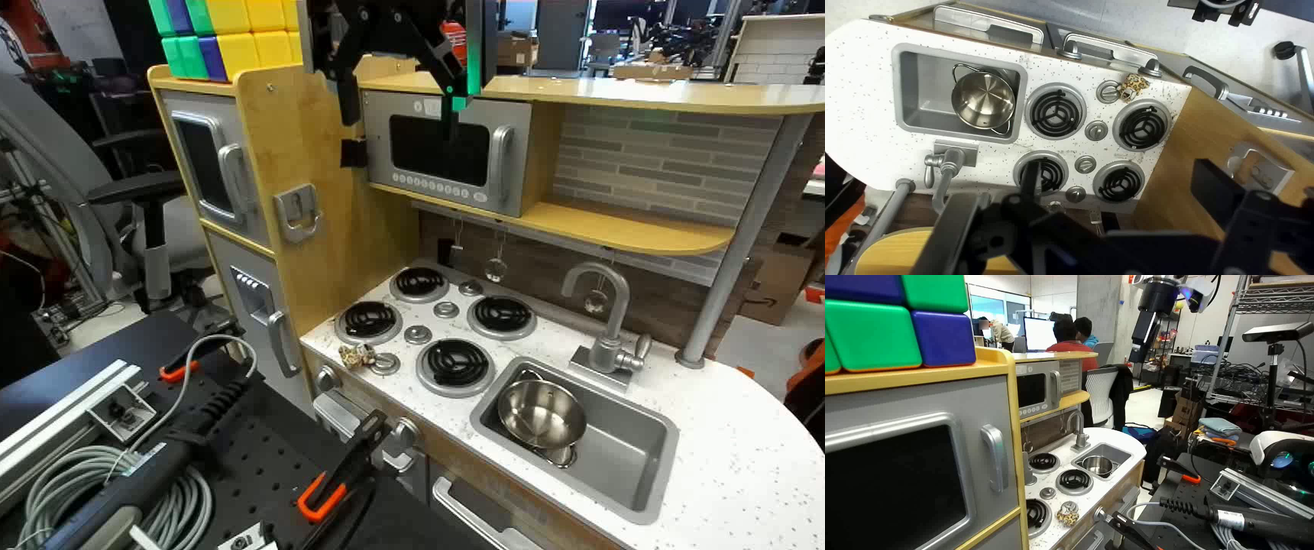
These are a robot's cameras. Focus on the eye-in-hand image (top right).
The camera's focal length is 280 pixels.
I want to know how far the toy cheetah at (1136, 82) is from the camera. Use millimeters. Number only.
578
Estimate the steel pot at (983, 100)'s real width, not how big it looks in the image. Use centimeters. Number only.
12.7
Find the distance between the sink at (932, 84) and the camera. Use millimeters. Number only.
602
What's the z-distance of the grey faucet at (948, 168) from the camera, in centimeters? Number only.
56.7
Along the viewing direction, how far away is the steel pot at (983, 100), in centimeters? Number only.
59.1
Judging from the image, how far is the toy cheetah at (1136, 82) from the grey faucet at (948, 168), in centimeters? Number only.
41.9
